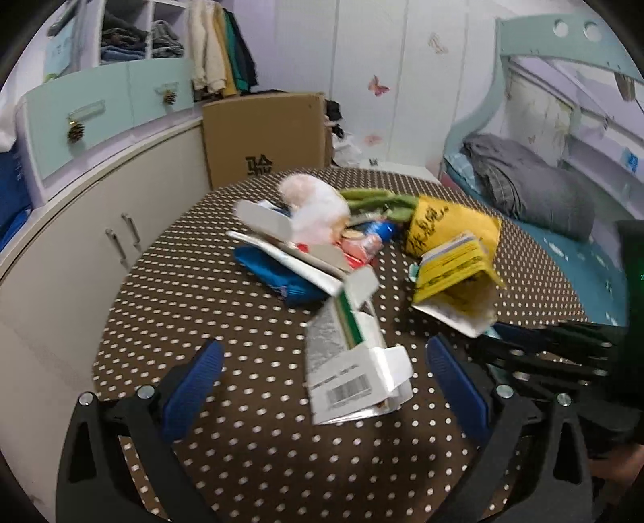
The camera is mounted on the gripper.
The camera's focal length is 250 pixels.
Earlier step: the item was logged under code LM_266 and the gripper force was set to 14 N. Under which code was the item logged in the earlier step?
LM_266

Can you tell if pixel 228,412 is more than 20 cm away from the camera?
nope

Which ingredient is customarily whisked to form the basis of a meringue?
Egg whites

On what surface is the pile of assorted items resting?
The items are resting on a round table with a brown, white-dotted covering.

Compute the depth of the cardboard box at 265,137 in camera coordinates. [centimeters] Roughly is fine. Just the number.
78

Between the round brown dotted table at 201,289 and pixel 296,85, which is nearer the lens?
round brown dotted table at 201,289

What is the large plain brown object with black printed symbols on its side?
A cardboard box

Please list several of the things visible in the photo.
Table, boxes, yellow packets, hanging clothes, cabinets

